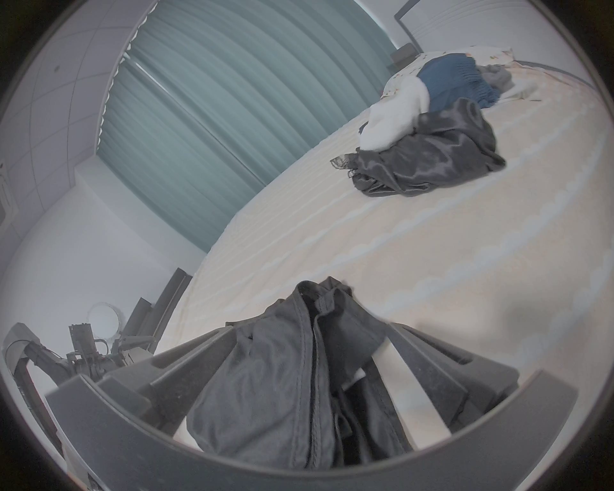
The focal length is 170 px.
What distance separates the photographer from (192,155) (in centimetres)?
139.0

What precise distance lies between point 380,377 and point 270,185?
121.9 centimetres

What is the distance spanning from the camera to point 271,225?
50.1 cm

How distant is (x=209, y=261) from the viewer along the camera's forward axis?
87.7cm

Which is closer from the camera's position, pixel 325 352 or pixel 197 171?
pixel 325 352

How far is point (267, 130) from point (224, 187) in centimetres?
77.9

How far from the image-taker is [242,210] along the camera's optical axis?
137.7 cm

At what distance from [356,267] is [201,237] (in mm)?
2570

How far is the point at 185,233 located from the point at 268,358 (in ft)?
8.855

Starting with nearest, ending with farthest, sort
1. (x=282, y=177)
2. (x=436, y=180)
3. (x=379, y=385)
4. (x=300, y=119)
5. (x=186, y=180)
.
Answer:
1. (x=379, y=385)
2. (x=436, y=180)
3. (x=282, y=177)
4. (x=300, y=119)
5. (x=186, y=180)

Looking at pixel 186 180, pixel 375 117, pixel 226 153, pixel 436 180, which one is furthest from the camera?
pixel 186 180

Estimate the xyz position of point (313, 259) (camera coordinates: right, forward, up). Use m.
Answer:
(0.010, 0.249, -0.021)

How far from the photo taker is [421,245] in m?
0.143

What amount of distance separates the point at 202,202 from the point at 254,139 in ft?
3.398

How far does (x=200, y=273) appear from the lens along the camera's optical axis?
89.4 cm

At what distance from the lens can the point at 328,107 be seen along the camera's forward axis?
1.099 m

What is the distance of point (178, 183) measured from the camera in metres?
1.608

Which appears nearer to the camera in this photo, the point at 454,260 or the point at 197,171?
the point at 454,260

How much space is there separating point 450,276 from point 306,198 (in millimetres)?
389

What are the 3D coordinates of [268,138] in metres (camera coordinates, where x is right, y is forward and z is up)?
(-0.336, 1.308, 0.956)

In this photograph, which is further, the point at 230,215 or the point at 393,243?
the point at 230,215

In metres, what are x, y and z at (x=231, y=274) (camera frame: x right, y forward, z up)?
(-0.229, 0.474, -0.086)

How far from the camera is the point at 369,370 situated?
10.5 cm
